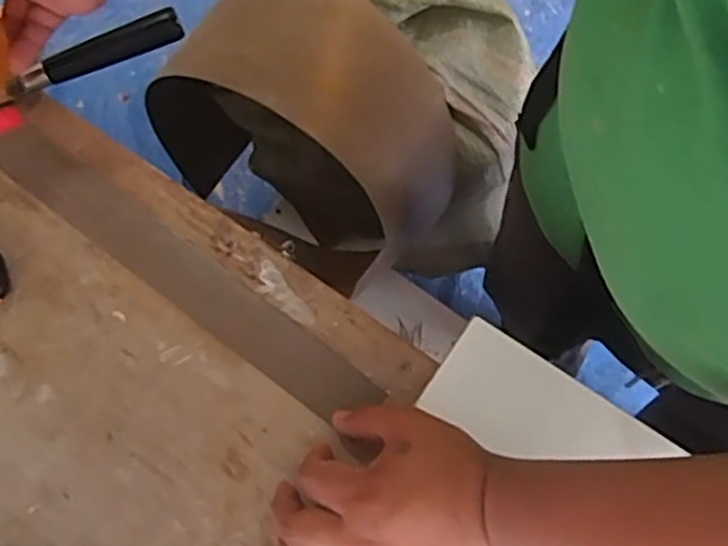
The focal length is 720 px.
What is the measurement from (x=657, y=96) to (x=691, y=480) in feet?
0.566

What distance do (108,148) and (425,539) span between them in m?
0.367

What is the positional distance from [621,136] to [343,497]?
23.7 centimetres

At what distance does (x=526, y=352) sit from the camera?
0.472 metres

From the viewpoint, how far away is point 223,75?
68.9 cm

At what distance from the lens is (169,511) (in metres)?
0.467

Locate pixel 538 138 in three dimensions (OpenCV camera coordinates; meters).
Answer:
(0.120, -0.092, 0.494)

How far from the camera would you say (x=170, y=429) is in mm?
483

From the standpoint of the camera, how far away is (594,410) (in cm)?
45.7

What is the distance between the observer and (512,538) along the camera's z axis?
374 millimetres

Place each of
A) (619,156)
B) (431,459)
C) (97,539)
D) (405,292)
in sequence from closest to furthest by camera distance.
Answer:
(619,156) → (431,459) → (97,539) → (405,292)

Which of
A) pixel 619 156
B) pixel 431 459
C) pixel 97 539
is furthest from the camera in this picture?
pixel 97 539

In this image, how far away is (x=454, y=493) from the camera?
15.38 inches

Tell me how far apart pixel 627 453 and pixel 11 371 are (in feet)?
1.343

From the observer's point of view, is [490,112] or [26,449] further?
[490,112]

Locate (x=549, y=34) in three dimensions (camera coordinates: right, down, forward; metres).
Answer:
(0.378, -0.487, 1.467)

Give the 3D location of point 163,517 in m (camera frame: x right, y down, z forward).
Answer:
(-0.130, 0.158, 0.466)

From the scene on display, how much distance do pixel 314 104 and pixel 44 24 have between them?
0.889 feet

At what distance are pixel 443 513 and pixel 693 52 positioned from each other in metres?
0.262

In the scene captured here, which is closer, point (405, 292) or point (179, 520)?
point (179, 520)

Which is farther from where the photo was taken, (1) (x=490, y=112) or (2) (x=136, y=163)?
(1) (x=490, y=112)

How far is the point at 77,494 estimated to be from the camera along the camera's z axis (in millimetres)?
471

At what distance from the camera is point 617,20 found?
294 millimetres
